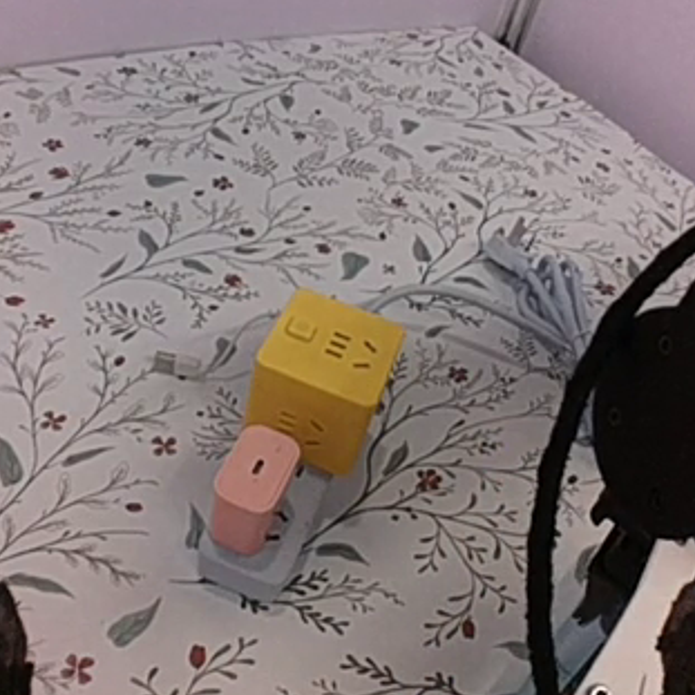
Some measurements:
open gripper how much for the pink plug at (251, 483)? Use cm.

2.9 centimeters

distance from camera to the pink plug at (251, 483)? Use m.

0.307 meters

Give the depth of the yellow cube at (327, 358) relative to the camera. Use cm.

35.0 centimeters

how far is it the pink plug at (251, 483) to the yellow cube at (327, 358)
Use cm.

7.1 centimeters

